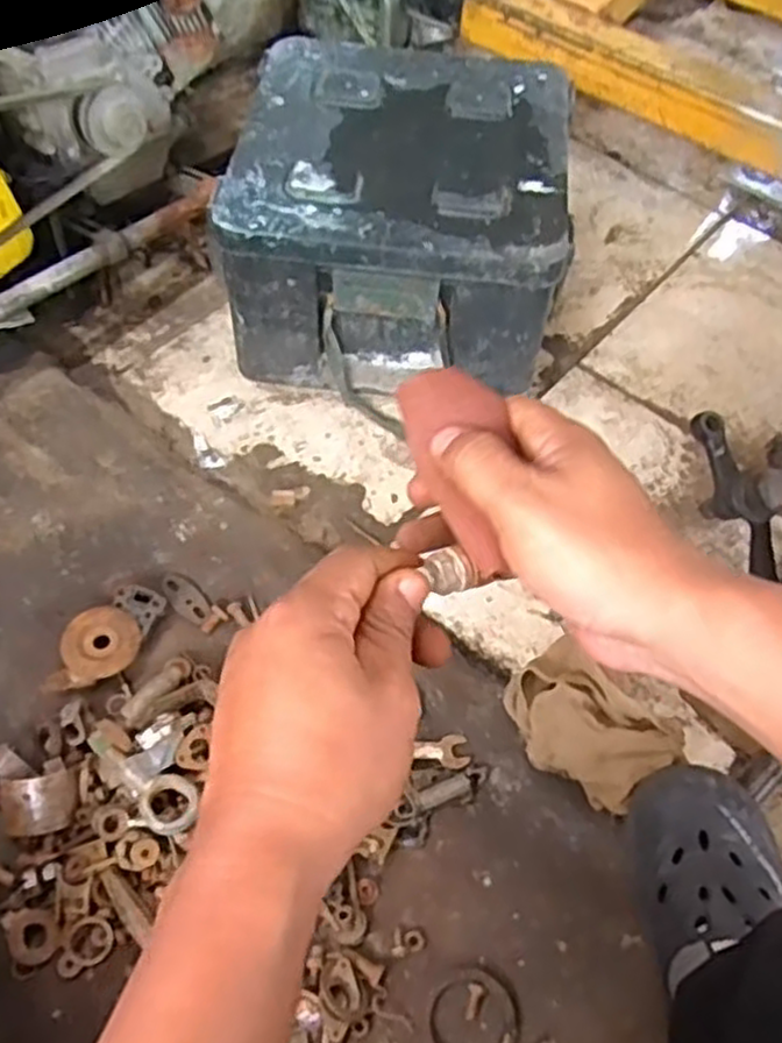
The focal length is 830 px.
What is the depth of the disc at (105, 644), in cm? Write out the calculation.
Edges: (59, 643), (141, 643)
Real span ≈ 7.9 cm
Apparent span = 141 - 59 = 82 px
Distance from the camera = focal length × real span / apparent span = 830 × 7.9 / 82 = 80.0 cm
